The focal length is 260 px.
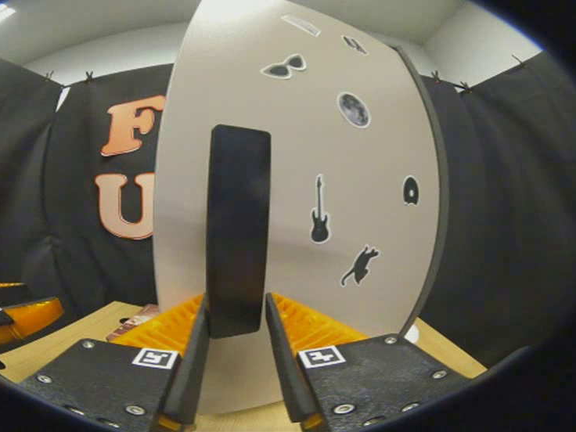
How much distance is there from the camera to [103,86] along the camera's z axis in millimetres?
754

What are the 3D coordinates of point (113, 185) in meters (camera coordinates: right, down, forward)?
(-0.644, -0.139, 0.802)

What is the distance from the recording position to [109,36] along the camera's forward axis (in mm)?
1049

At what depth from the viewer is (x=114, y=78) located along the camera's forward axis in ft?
2.547

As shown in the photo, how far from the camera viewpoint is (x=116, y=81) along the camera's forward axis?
0.780 m

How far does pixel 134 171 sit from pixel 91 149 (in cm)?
21.9

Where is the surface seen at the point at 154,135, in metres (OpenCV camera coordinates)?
(-0.498, -0.361, 0.855)

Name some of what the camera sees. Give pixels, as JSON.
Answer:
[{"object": "pale grey cabinet door", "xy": [343, 225]}]

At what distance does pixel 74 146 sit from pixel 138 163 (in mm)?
297

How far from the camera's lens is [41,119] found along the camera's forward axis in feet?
2.051

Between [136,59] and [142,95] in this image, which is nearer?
[142,95]

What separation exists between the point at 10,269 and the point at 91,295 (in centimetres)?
44.6

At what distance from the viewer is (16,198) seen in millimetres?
594

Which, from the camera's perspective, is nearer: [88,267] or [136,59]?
[88,267]

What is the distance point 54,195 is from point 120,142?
0.370 m

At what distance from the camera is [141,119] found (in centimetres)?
82.7

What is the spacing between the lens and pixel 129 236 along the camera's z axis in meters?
0.841
